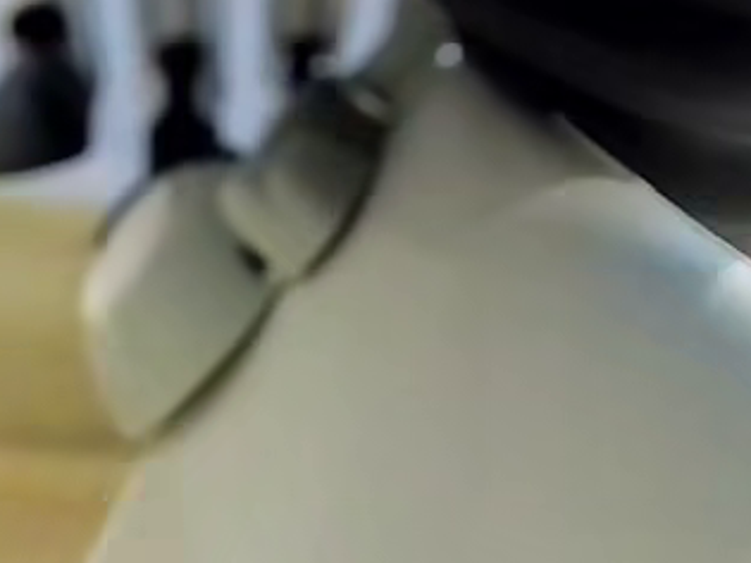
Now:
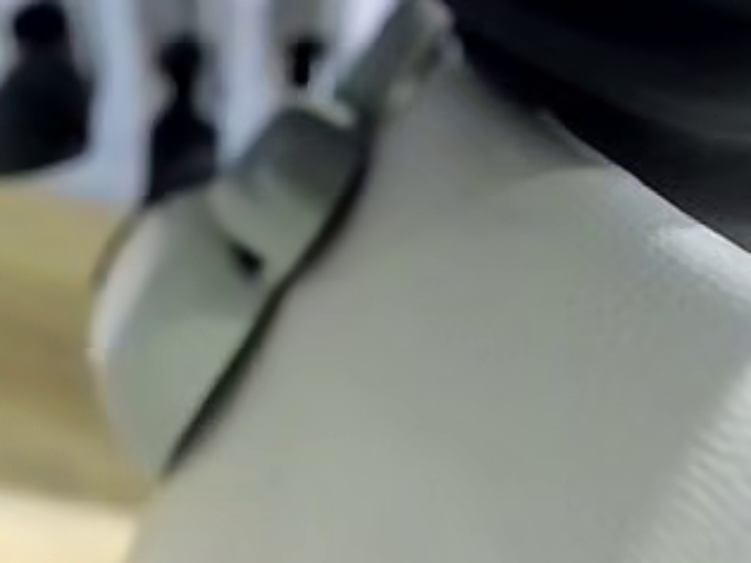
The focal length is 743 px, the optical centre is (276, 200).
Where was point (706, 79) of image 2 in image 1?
on the gripper
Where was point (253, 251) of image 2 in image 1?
moved
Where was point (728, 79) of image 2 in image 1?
on the gripper
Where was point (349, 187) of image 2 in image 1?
moved
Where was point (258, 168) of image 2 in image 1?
moved
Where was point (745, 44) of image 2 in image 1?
on the gripper
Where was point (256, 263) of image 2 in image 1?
moved
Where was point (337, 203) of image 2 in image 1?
moved
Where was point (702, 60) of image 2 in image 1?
on the gripper
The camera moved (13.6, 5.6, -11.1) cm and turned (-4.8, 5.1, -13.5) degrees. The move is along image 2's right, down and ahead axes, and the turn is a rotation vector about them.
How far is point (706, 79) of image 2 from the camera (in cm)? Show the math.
Match in image 1: it moves with the camera, so can't triangulate
Estimated depth ≈ 7.2 cm
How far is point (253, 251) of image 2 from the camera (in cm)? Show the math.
Match in image 1: it moved, so can't triangulate
Estimated depth ≈ 8.9 cm
